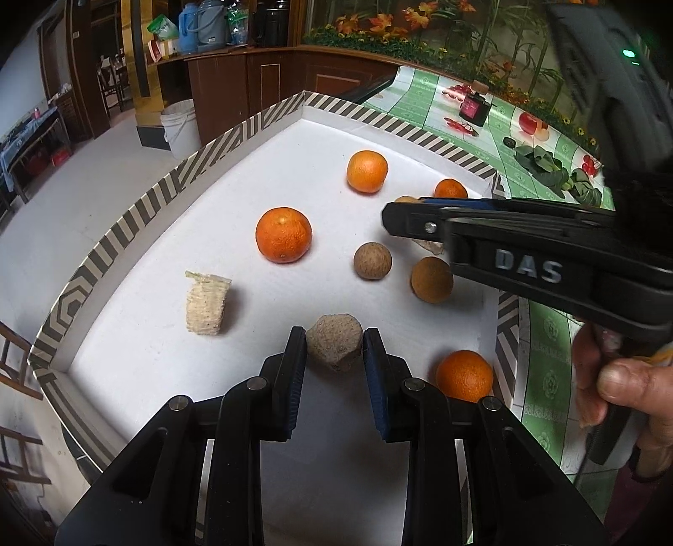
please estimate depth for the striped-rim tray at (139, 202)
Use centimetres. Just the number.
11.3
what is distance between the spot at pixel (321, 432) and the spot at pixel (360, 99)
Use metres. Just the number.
0.426
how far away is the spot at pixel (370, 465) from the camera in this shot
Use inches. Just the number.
3.9
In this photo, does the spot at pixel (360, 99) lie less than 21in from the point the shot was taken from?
yes
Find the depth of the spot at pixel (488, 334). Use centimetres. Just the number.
14.1
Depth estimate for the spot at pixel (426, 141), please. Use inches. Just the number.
8.9
